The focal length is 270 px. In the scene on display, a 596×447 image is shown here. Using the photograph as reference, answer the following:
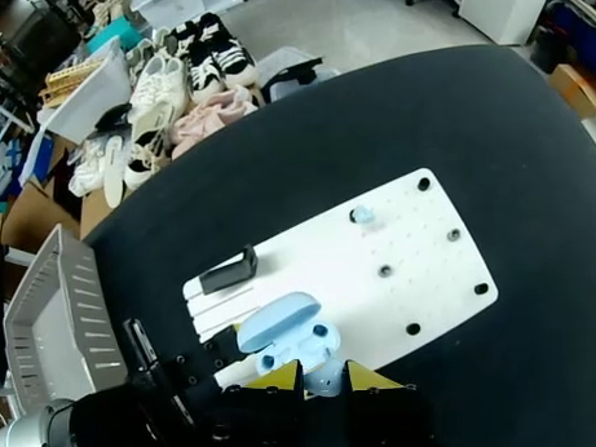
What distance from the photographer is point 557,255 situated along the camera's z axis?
0.212m

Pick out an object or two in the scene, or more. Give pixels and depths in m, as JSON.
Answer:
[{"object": "case", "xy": [290, 327], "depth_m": 0.136}]

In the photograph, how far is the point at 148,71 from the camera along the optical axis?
696 mm

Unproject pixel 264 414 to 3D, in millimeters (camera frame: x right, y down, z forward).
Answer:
(-12, 57, 68)

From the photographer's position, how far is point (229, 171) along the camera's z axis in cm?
32.5

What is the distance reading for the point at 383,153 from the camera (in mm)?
292

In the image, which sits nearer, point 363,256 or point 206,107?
point 363,256

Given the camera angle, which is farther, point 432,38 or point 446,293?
point 432,38

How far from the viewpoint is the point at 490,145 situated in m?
0.272

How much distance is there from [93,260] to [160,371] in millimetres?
314

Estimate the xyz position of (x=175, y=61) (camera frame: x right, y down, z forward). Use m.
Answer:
(-0.420, -0.558, 0.737)

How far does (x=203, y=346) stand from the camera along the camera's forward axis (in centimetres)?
14.1

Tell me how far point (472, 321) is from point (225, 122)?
1.954ft

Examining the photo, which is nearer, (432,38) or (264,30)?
(432,38)

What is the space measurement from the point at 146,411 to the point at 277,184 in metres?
0.252

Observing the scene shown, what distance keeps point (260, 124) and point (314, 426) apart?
35.8 cm

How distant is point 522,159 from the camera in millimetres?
257

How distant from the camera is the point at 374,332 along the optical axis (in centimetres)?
22.6
